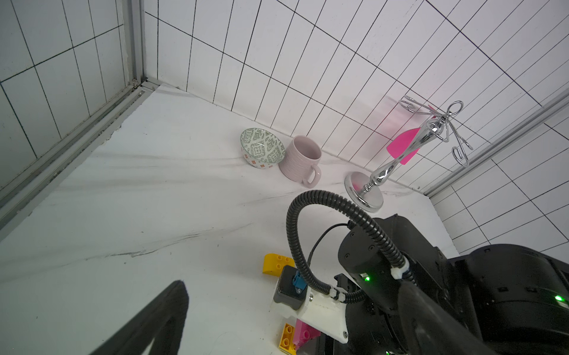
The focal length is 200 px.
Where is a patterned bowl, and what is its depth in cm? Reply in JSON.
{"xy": [261, 145], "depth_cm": 52.9}
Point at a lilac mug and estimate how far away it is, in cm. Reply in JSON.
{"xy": [303, 157], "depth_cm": 49.6}
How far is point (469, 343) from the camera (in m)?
0.063
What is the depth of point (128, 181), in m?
0.347
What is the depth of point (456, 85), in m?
0.604
